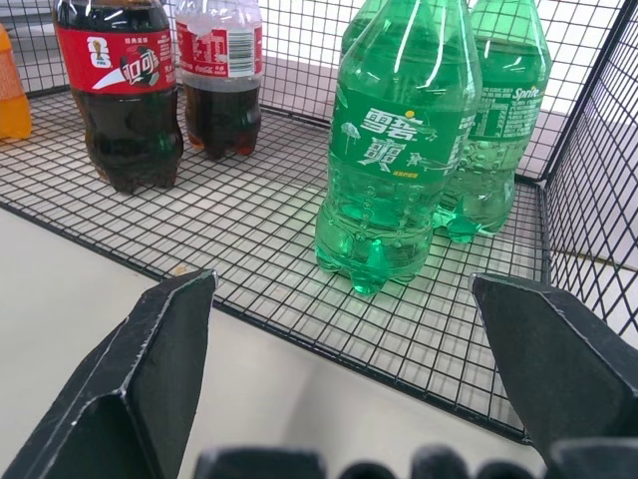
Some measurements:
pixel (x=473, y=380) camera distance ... 17.6 centimeters
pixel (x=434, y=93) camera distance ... 15.6 centimeters
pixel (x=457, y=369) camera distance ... 18.1 centimeters
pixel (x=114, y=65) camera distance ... 22.6 centimeters
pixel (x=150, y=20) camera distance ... 23.0 centimeters
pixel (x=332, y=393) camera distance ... 16.5 centimeters
